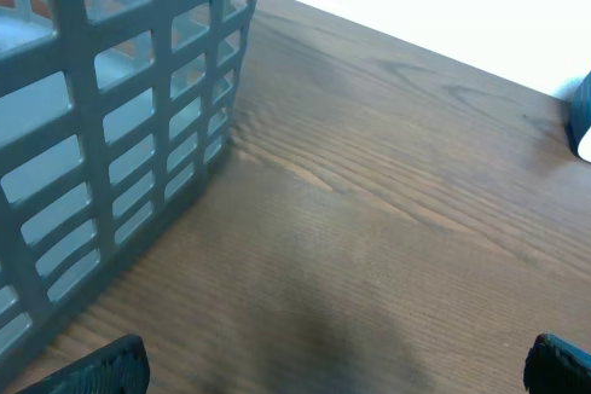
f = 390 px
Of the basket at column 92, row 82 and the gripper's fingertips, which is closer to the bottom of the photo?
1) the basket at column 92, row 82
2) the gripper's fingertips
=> 2
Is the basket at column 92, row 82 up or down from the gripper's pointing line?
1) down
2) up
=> 2
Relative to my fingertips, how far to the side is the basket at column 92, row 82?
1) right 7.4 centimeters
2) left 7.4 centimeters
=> 2
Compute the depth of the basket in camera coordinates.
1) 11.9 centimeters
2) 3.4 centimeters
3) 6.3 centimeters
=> 1
